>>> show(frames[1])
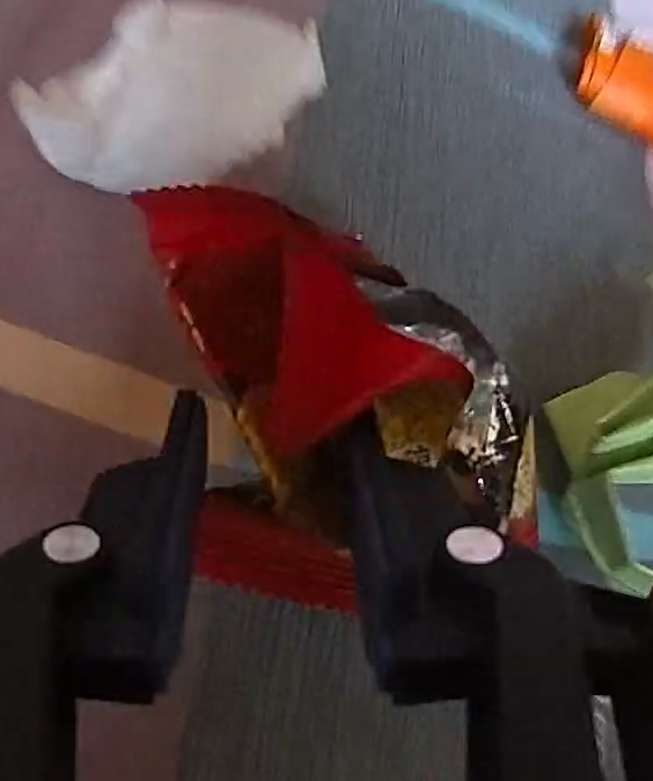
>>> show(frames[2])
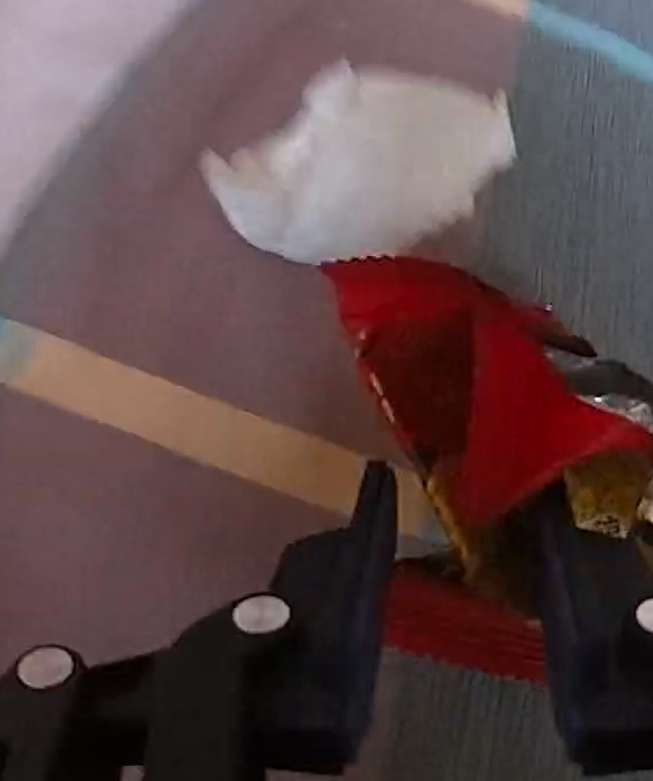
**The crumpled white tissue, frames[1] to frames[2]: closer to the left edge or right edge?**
Right edge.

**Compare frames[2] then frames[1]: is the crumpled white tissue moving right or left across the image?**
Left.

